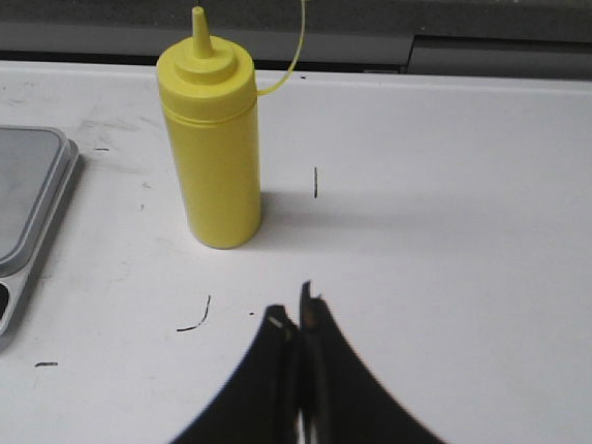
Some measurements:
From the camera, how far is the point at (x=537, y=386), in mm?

Approximately 366 mm.

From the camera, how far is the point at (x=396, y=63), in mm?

Approximately 574 mm.

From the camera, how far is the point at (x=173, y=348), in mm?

Approximately 372 mm.

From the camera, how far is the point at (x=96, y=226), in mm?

Approximately 431 mm.

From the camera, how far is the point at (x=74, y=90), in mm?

Approximately 535 mm.

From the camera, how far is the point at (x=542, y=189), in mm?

Approximately 478 mm.

